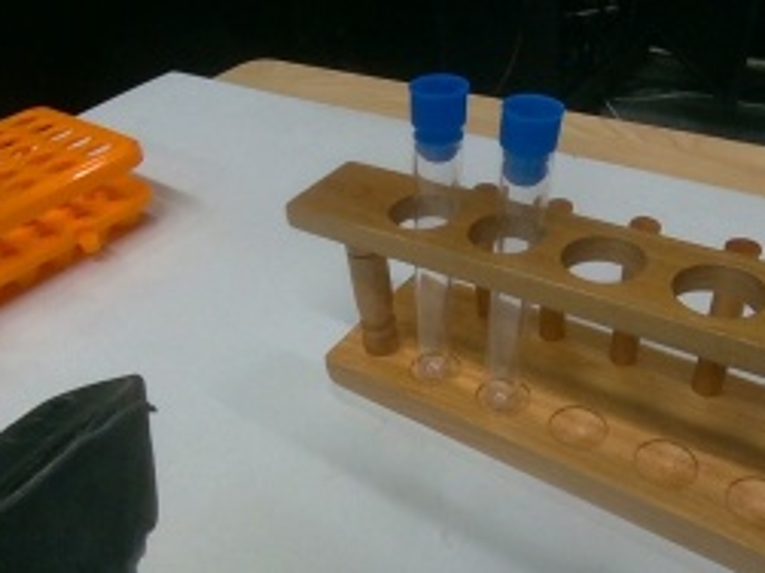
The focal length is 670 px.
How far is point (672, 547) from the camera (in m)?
0.209
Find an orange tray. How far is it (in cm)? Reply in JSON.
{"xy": [44, 190], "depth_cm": 34.2}
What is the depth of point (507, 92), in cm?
156.2
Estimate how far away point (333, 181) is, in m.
0.230
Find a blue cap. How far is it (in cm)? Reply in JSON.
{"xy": [531, 111], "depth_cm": 17.5}
